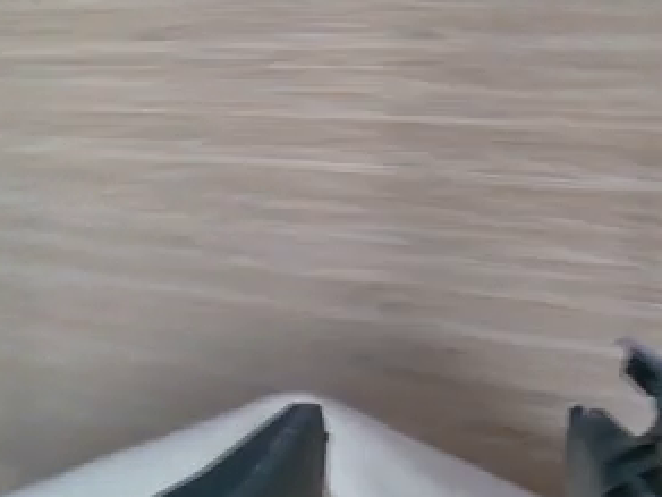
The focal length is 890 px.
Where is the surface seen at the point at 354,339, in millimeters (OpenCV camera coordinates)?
(11, 39, 380)

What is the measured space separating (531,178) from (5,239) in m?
0.29

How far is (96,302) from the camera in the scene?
458mm

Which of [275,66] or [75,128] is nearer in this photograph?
[275,66]

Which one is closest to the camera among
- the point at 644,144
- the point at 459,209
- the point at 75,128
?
the point at 644,144

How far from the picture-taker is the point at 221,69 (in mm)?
422

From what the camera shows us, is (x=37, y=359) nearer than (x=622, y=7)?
No

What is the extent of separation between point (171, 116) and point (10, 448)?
0.648 feet

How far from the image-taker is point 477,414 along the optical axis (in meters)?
0.35

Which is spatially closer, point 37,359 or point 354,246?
point 354,246

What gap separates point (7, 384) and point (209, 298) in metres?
0.14

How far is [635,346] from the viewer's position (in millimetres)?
312

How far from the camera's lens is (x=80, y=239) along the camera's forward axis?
46.5 centimetres

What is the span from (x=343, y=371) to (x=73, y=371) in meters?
0.16

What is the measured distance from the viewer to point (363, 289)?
379mm

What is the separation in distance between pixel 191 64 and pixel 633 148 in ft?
0.70

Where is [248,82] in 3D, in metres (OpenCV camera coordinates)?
(-0.036, -0.074, 0.414)

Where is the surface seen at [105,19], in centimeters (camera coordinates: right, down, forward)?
(-10.8, -11.1, 46.1)

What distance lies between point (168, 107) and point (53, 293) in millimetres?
116

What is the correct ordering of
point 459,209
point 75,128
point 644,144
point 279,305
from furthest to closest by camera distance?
point 75,128 → point 279,305 → point 459,209 → point 644,144

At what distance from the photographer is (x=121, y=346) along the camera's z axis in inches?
17.64

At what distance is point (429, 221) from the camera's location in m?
0.36

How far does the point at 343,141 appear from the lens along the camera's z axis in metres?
0.39
